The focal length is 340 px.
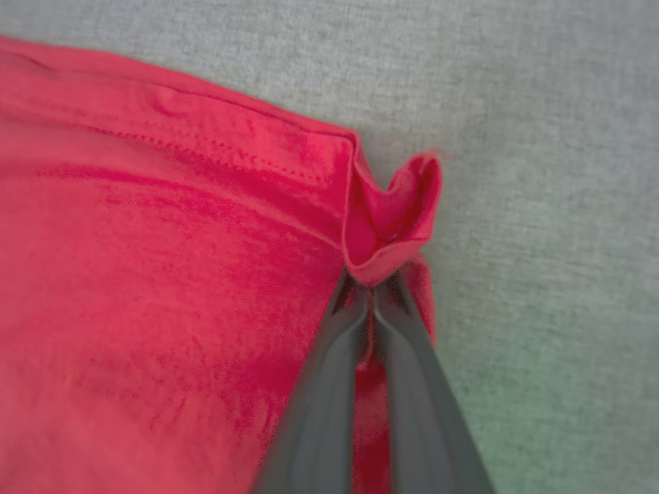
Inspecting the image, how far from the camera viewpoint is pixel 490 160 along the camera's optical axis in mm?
87

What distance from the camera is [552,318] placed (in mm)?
84

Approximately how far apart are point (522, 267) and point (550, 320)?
0.053 feet

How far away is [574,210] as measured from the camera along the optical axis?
0.082 m

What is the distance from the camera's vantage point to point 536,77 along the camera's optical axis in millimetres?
83

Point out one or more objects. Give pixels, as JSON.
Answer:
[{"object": "garment", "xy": [133, 274]}]

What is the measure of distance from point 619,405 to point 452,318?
5.0cm

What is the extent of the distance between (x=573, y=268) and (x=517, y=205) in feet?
0.073

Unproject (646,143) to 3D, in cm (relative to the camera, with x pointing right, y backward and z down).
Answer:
(8.3, -7.8, -2.7)

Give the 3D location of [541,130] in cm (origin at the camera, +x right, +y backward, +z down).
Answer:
(5.7, -8.3, -3.1)

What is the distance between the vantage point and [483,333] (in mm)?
88

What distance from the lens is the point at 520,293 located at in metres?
0.086

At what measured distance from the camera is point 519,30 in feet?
0.271

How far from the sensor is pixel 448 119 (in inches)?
3.47

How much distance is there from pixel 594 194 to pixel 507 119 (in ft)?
0.100
